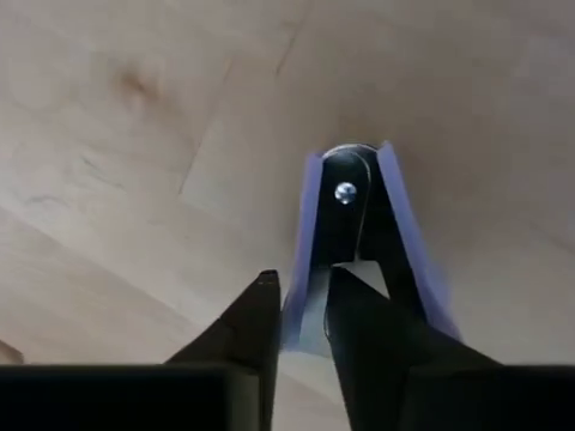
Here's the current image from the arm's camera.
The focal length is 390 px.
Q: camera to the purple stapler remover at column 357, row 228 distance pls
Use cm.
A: approximately 10.1 cm
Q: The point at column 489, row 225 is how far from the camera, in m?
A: approximately 0.093 m
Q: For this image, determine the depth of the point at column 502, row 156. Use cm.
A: approximately 8.5 cm
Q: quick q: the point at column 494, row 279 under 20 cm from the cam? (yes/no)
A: yes
